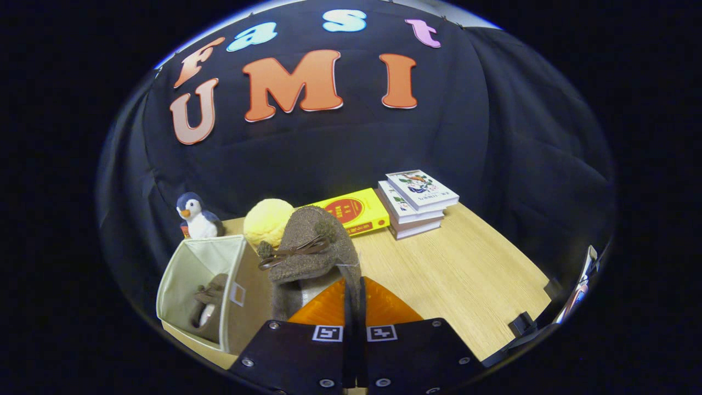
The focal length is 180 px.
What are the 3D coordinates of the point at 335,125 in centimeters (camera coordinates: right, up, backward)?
(-7.5, 33.0, -59.7)

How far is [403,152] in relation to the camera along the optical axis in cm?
72.2

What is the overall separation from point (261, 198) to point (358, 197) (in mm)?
432

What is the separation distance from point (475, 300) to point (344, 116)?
741 millimetres

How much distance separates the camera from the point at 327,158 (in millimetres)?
662

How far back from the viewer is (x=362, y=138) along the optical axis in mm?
650

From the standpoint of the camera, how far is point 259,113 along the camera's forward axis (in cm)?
49.3

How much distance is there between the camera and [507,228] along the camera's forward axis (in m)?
0.762

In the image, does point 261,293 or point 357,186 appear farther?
point 357,186

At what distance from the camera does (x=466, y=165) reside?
78.8cm

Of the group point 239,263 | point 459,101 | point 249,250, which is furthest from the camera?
point 459,101

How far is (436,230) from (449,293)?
23.4 cm

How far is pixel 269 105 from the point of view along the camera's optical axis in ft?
1.593

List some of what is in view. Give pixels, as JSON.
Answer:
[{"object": "brown felt bow-trimmed shoe", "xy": [312, 247]}, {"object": "open beige fabric box", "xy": [189, 269]}]

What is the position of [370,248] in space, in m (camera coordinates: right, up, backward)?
(0.038, -0.131, -0.455)

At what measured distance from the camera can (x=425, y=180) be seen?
1.979 feet

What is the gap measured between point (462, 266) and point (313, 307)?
39.8cm

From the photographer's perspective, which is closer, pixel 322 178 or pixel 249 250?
pixel 249 250
